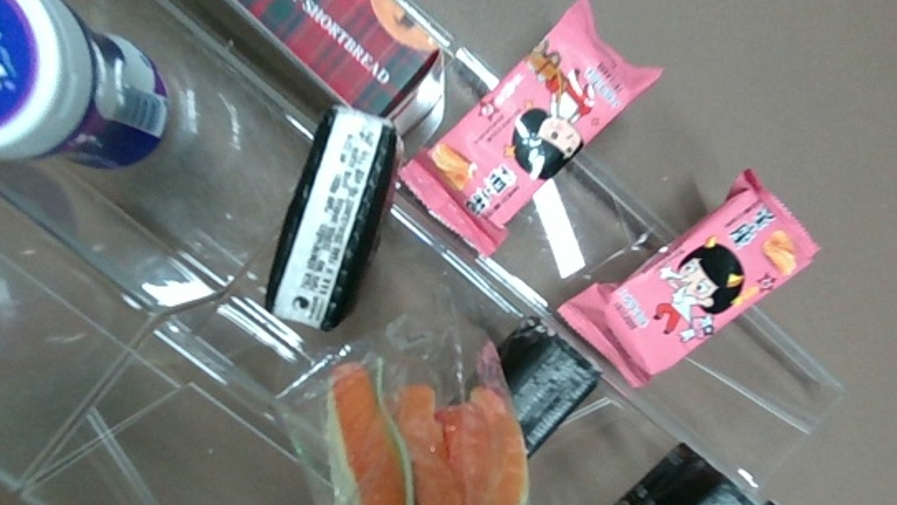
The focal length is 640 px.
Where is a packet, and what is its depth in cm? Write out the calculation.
Pixel: (555, 101)
Edge pixels: (440, 218), (608, 46)
Span in pixels = sqrt((608 - 440)**2 + (218 - 46)**2) = 240 px
True span ~ 11.1 cm
Depth = focal length * true span / span in pixels = 640 * 11.1 / 240 = 29.6 cm
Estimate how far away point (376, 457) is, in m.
0.14
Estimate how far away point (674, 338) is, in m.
0.31
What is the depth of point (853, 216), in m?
0.38
